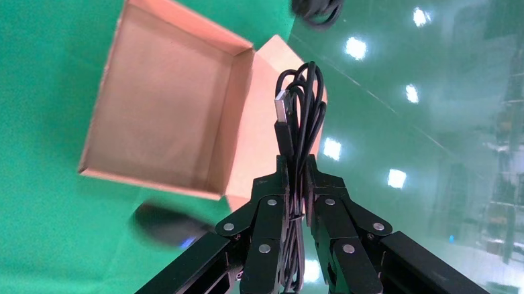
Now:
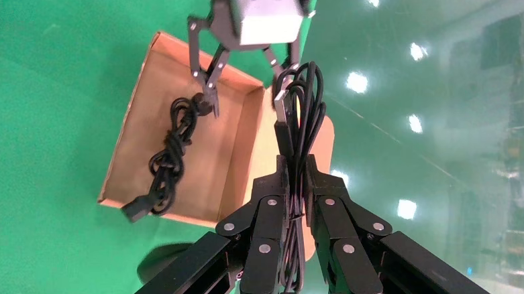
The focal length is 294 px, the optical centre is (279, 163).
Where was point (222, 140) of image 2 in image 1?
[209, 106]
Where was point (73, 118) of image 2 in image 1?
[44, 77]
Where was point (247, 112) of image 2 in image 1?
[235, 76]
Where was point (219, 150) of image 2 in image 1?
[206, 116]
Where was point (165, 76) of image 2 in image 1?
[146, 34]
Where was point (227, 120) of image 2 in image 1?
[214, 84]
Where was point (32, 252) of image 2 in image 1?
[8, 219]
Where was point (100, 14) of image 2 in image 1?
out of view
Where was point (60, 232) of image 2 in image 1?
[38, 199]
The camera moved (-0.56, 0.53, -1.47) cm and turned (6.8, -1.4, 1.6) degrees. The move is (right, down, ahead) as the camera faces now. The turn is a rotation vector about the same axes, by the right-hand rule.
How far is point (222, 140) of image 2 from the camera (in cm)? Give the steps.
Match in image 1: (209, 106)
Lens distortion: small
Corrected for the turn = (209, 106) rotated by (-6.8, 1.4, -1.6) degrees = (217, 144)
Shift in x = 217 - 222 = -5 px, too small to triangulate
Depth by eye: about 47.8 cm
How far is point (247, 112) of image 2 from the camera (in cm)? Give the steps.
Match in image 1: (235, 76)
Lens distortion: small
Corrected for the turn = (235, 76) rotated by (-6.8, 1.4, -1.6) degrees = (242, 114)
Shift in x = 242 - 247 = -5 px, too small to triangulate
Depth by eye: about 48.9 cm
